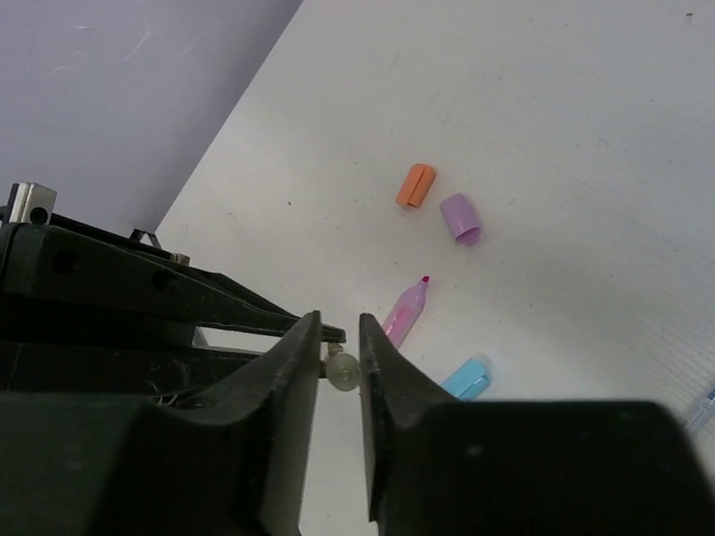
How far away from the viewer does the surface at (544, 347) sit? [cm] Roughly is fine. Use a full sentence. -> The camera is separated from the surface at (544, 347) by 32 cm.
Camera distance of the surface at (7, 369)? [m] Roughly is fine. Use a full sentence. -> The surface at (7, 369) sits 0.13 m from the camera.
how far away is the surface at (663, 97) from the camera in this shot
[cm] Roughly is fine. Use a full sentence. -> The estimated depth of the surface at (663, 97) from the camera is 32 cm.
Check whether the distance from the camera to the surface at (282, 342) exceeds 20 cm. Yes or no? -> no
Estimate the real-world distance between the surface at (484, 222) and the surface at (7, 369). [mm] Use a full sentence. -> The segment joining the surface at (484, 222) and the surface at (7, 369) has a length of 335 mm.
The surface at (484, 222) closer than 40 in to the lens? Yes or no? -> yes
